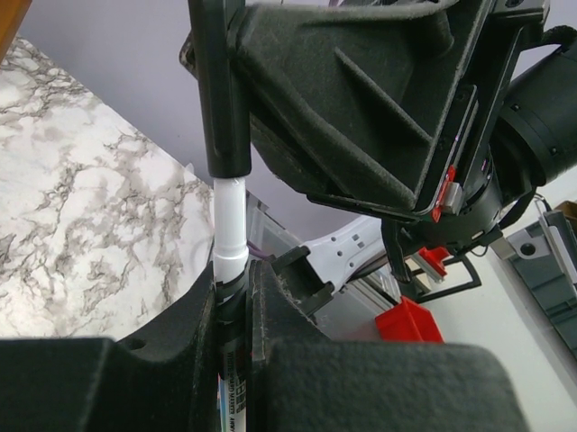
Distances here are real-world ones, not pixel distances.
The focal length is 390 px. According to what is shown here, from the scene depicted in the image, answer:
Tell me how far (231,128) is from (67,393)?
0.224ft

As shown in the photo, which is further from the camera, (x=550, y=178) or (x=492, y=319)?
(x=492, y=319)

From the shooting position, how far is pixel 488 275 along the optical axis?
2.455 metres

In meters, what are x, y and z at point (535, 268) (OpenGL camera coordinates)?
(1.411, -0.303, -2.338)

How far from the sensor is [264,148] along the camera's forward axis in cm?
12.8

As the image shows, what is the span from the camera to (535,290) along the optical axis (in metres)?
2.264

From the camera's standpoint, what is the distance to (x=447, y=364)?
0.110 ft

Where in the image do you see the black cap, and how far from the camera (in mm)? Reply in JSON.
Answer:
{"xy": [218, 100], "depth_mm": 85}

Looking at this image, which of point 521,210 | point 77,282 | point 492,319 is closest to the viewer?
point 521,210

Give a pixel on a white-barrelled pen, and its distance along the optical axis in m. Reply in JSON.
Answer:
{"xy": [230, 220], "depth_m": 0.102}

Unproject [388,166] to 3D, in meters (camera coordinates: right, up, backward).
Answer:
(0.033, 0.017, -0.132)

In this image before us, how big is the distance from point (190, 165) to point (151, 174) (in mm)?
130

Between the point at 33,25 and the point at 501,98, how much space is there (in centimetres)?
65.2

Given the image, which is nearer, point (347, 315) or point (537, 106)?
point (537, 106)

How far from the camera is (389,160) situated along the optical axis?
5.23 inches

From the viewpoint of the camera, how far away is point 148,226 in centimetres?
48.8

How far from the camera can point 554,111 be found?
0.199 m

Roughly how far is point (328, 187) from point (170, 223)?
418 mm

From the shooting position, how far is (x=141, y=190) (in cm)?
51.7
